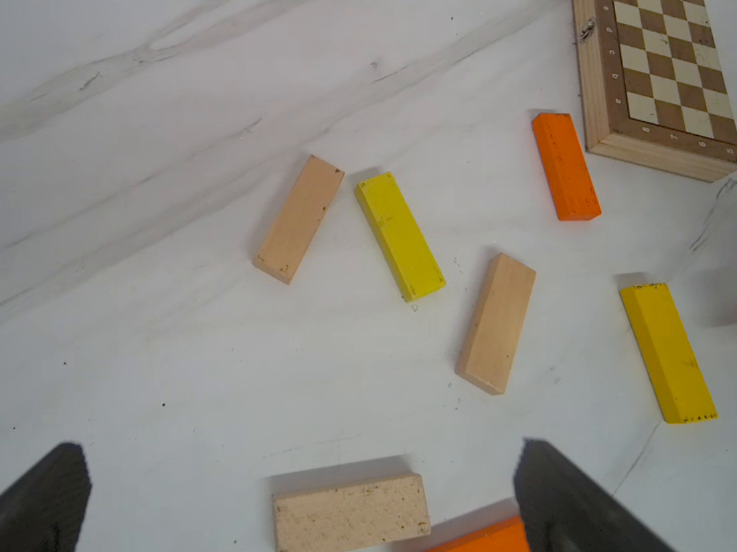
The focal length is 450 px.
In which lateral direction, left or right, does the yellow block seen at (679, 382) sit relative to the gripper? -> Right
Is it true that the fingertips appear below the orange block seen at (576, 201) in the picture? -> Yes
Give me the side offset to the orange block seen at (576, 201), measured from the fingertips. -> Right by 21.4 cm
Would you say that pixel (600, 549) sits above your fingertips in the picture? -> No
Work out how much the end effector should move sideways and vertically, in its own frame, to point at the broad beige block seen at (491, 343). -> Right by 12.6 cm and down by 12.1 cm
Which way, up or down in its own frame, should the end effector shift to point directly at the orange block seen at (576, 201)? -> Down
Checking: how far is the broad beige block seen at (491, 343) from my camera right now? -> 30.3 cm
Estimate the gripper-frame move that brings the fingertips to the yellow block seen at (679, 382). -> Right by 25.7 cm, down by 14.8 cm and forward by 16.5 cm
